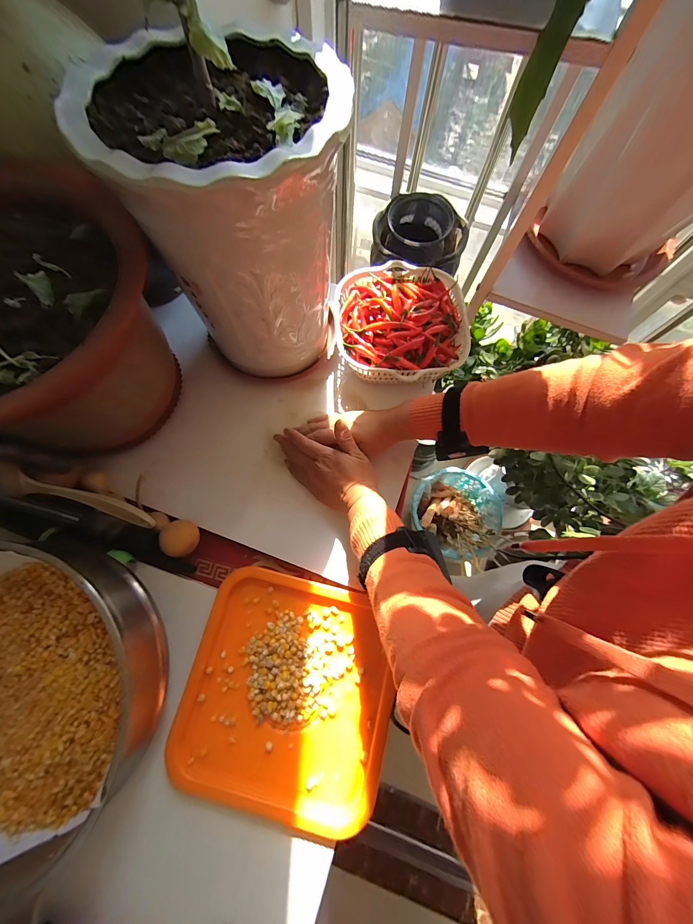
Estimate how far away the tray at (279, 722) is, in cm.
38.9
